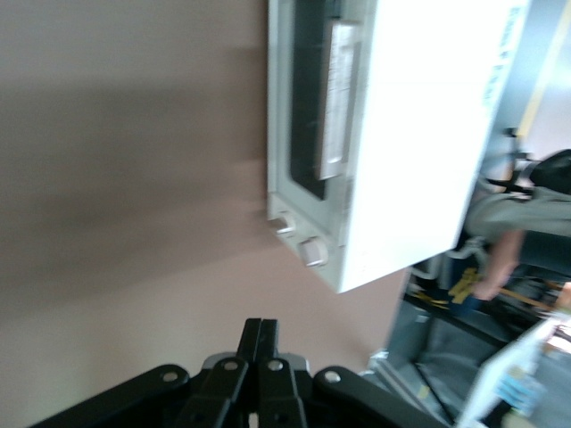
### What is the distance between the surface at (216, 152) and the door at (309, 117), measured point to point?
roughly 0.144 m

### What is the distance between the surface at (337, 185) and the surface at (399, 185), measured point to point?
roughly 0.068 m

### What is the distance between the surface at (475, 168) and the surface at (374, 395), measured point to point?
roughly 0.410 m

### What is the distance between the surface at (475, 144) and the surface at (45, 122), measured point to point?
roughly 0.474 m

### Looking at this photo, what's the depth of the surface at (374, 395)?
roughly 0.092 m

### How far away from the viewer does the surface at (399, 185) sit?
roughly 0.362 m

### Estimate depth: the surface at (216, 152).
roughly 0.461 m

